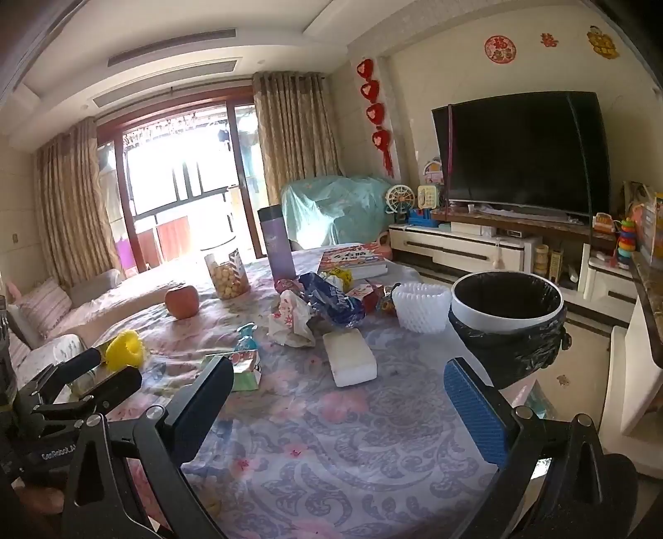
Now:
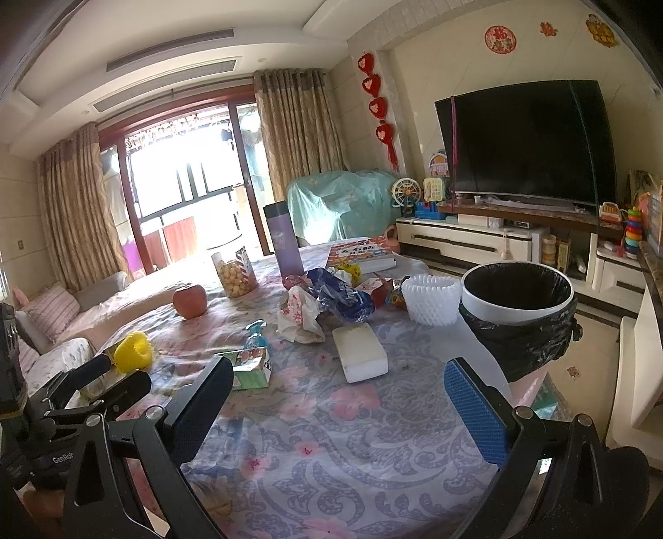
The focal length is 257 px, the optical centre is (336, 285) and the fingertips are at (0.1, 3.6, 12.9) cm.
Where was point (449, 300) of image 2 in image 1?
[439, 308]
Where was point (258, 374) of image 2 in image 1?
[248, 376]
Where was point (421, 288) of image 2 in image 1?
[411, 296]
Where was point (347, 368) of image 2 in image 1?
[336, 372]
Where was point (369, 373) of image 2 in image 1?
[358, 378]
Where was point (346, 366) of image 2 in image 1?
[335, 371]
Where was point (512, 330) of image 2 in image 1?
[500, 338]
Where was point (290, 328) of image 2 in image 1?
[281, 332]
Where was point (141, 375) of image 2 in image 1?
[131, 374]
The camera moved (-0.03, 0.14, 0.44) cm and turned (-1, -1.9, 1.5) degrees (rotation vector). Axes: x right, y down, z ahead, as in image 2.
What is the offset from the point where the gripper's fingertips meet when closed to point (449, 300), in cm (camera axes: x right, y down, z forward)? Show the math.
Same point in image 1: (439, 308)
Lens distortion: small
Corrected for the turn = (439, 308) rotated by (1, 1.9, -1.5) degrees = (449, 301)
Parallax in y = 301 - 300 = 1 px, too small to triangulate
Depth by eye ~ 30.7 cm
Right of the camera ~ 14.6 cm
Down from the camera ~ 2.0 cm
From the fingertips = (right, down, depth) - fingertips = (14.6, 2.0, 30.7) - (0.1, 3.6, 12.9) = (14.5, -1.6, 17.8) cm
Between the fingers? no
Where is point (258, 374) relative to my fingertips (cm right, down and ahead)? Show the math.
Same point in image 1: (248, 376)
Lens distortion: small
Corrected for the turn = (248, 376) rotated by (1, 1.9, -1.5) degrees = (260, 372)
Parallax in x = 260 - 258 = 2 px, too small to triangulate
Depth by eye ~ 28.1 cm
Right of the camera ~ -9.3 cm
Down from the camera ~ 10.6 cm
From the fingertips = (right, down, depth) - fingertips = (-9.3, 10.6, 28.1) - (0.1, 3.6, 12.9) = (-9.4, 7.0, 15.2) cm
Between the fingers? no
